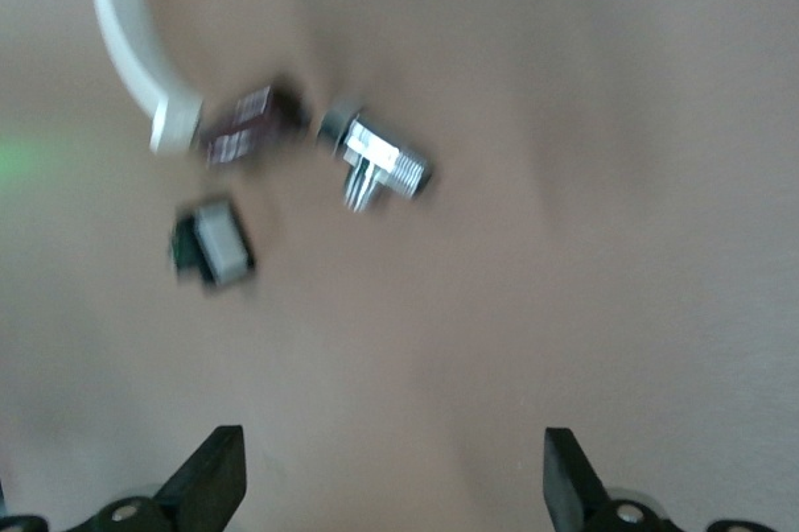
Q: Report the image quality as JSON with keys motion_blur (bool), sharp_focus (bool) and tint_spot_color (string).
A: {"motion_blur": true, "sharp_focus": false, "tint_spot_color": "green"}
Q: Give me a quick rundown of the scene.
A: A few small items sit in the upper left of a plain beige-grey surface: a curved white piece, a dark reddish-purple block, a shiny metal fitting and a dark green and black part with a pale face. Two black gripper fingers show at the bottom, open and holding nothing. The rest of the surface is mostly empty.
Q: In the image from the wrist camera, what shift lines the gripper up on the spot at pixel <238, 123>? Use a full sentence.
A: Pointing the fingers straight at the spot at pixel <238, 123> calls for a shift of 8.8 centimetres left and 12.6 centimetres up.
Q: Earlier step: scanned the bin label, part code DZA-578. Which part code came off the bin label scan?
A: The bin label scan gave part code DZA-578.
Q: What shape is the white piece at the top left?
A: A curved arc, like a bent tube
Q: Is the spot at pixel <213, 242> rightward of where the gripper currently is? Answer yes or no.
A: No
